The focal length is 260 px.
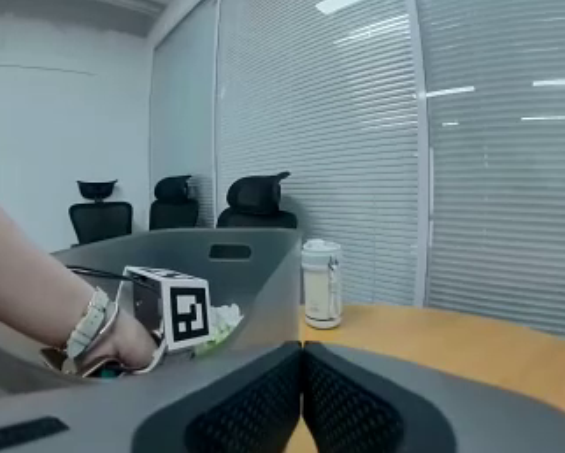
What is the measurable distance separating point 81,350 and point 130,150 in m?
2.321

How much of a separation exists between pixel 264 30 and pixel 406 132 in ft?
2.818

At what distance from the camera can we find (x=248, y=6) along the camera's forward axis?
44.07 inches

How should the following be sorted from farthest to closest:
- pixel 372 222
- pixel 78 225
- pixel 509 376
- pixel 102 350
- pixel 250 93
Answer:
pixel 78 225
pixel 250 93
pixel 372 222
pixel 509 376
pixel 102 350

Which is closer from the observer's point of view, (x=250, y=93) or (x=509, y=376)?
(x=509, y=376)

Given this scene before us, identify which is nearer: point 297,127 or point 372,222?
point 372,222

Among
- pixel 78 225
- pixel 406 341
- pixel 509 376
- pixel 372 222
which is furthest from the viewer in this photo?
pixel 78 225

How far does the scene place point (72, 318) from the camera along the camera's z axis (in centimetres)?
18.2

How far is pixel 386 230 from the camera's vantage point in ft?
2.639

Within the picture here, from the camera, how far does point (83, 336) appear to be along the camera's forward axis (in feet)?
0.587

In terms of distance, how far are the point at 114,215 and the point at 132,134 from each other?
0.696m

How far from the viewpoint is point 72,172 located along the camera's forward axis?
1.825 metres

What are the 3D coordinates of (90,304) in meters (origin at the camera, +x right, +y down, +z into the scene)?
(-0.160, 0.065, 0.193)

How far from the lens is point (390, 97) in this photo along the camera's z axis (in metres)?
0.729

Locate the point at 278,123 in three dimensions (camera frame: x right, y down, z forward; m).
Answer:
(-0.023, -0.432, 1.069)

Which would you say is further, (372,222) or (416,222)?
(372,222)

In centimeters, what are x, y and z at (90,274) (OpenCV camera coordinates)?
(-22.9, 5.9, 28.1)

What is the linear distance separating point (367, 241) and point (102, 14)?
9.403 feet

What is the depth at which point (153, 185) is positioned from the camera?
2081 mm

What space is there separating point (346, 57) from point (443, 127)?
42.9 centimetres

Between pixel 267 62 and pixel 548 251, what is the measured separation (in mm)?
1245

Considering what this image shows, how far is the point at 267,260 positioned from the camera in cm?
42.0

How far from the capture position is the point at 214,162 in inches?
55.04
